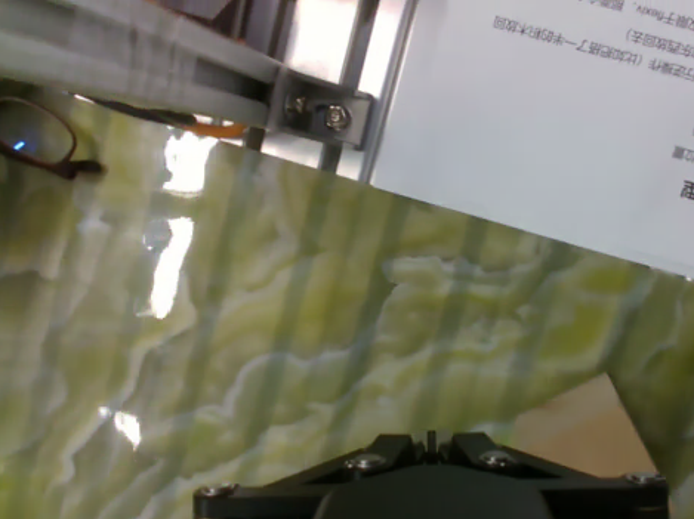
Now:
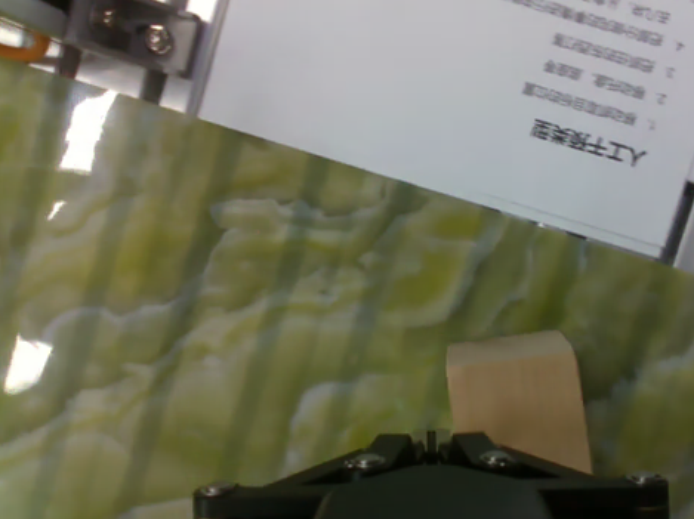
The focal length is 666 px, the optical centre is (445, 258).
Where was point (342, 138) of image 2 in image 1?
[500, 201]
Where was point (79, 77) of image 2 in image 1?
[264, 150]
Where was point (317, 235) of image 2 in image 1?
[477, 289]
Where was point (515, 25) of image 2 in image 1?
[665, 94]
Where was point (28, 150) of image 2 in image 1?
[222, 215]
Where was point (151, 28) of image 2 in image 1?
[331, 108]
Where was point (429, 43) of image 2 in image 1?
[582, 113]
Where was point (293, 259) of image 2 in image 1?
[456, 311]
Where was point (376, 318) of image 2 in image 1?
[532, 365]
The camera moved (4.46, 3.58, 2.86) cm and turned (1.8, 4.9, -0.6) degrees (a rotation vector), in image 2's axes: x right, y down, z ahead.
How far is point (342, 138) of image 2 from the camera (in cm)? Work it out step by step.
Same point in image 1: (500, 201)
Lens distortion: small
Corrected for the turn = (500, 201) rotated by (-1.8, -4.9, 0.6) degrees = (443, 222)
Shift in x = 443 − 342 = 101 px
Pixels from centre = 443 − 445 = -2 px
Depth = (focal length × move right − pixels from centre × move ahead) / shift = (666 × 4.46 − (-2) × 2.86) / 101 = (2970.36 − (-5.72)) / 101 = 2976.08 / 101 = 29.5 cm
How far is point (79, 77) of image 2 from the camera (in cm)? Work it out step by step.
Same point in image 1: (264, 150)
Lens distortion: small
Corrected for the turn = (264, 150) rotated by (-1.8, -4.9, 0.6) degrees = (203, 166)
Shift in x = 203 − 79 = 124 px
Pixels from centre = 203 − 445 = -242 px
Depth = (focal length × move right − pixels from centre × move ahead) / shift = (666 × 4.46 − (-242) × 2.86) / 124 = (2970.36 − (-692.12)) / 124 = 3662.48 / 124 = 29.5 cm
